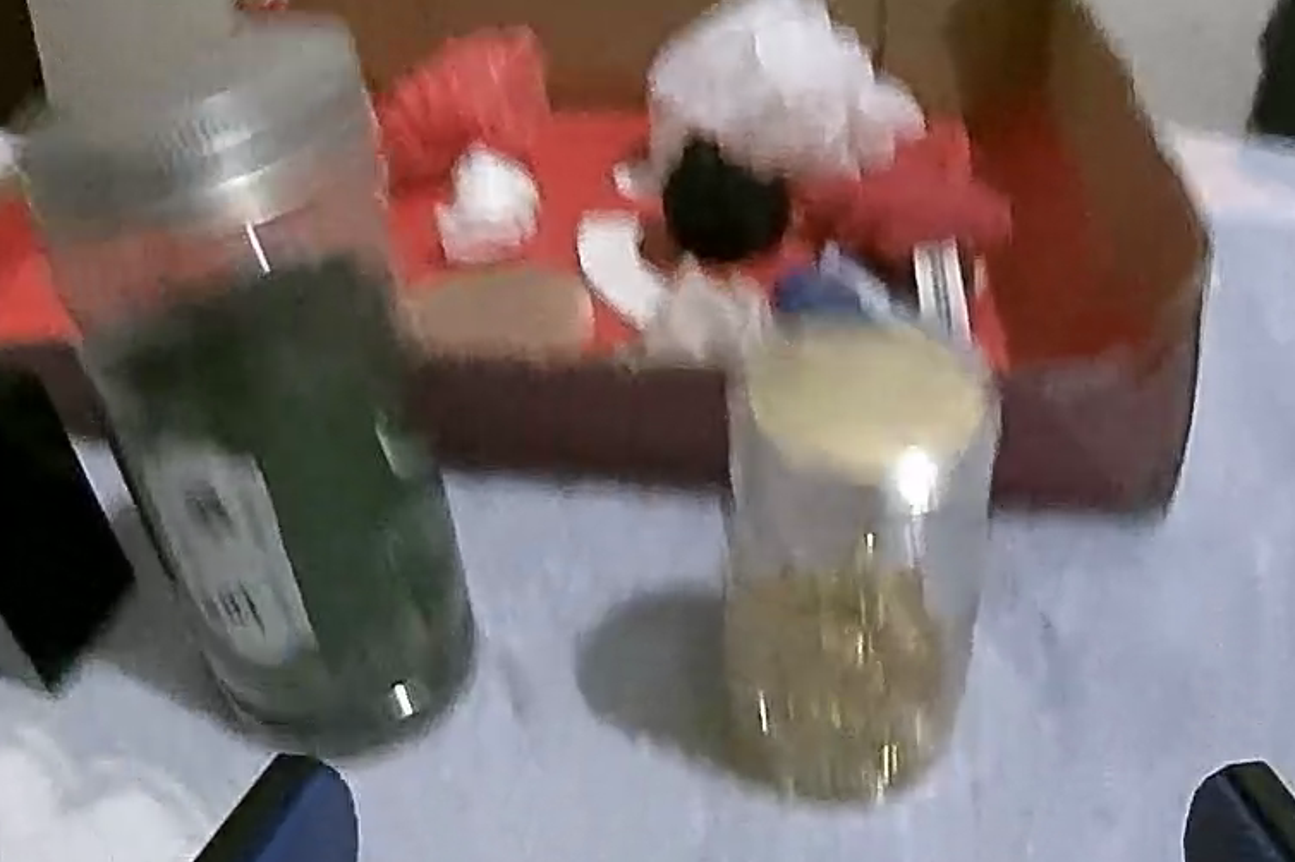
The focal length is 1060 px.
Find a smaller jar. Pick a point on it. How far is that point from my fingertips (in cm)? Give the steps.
Where the fingertips would meet: pixel (773, 767), depth ≈ 12.9 cm
Smaller jar: pixel (863, 428), depth ≈ 14.9 cm
Forward = object depth - fingertip depth = 14.9 - 12.9 = 2.0 cm
Right of the fingertips ≈ 1.3 cm
Down from the fingertips ≈ -4.3 cm
Total distance = √(forward² + right² + down²) = √(2.0² + 1.3² + (-4.3)²) = 4.9 cm
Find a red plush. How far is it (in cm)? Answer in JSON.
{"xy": [481, 88], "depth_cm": 36.7}
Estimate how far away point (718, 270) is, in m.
0.334
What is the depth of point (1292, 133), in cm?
116.3
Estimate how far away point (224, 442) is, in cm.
14.2
